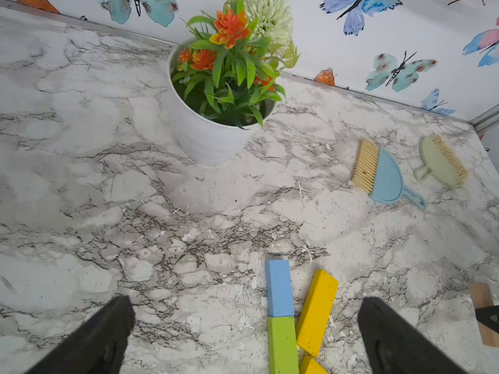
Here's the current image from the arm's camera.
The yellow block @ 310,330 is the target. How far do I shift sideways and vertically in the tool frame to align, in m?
Move the gripper 0.080 m right and 0.201 m down.
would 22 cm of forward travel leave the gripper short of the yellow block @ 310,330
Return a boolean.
false
